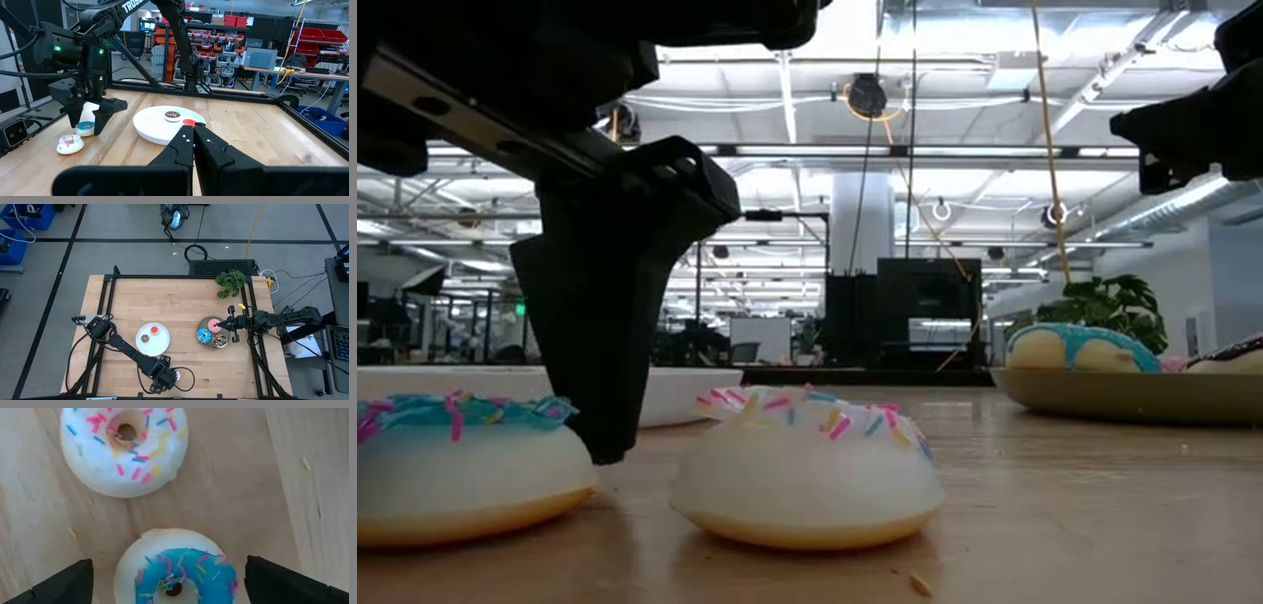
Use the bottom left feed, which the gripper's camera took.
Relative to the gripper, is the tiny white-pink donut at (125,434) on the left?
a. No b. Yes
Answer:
b
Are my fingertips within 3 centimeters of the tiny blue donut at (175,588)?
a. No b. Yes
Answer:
b
